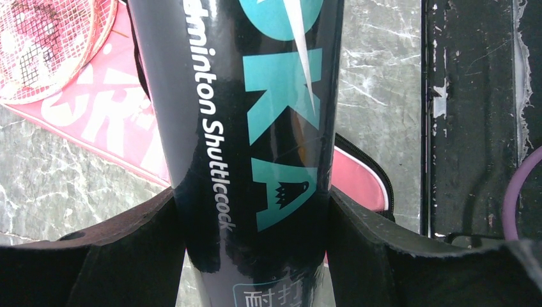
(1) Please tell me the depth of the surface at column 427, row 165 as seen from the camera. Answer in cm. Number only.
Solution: 25.0
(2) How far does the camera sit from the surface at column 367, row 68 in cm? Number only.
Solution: 27.9
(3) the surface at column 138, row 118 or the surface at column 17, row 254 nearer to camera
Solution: surface at column 17, row 254
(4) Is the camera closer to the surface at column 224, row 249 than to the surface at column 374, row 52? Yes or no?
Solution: Yes
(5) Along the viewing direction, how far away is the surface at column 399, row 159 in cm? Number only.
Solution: 25.8
